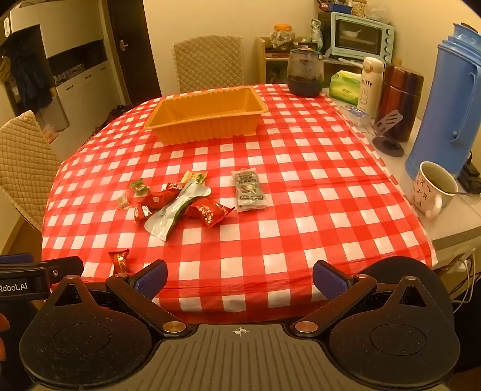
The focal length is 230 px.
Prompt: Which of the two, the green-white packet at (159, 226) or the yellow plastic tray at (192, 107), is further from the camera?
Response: yellow plastic tray

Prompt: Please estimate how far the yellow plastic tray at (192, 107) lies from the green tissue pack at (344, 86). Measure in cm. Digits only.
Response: 51.4

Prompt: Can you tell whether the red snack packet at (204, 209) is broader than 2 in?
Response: No

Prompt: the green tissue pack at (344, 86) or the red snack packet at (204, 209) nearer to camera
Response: red snack packet

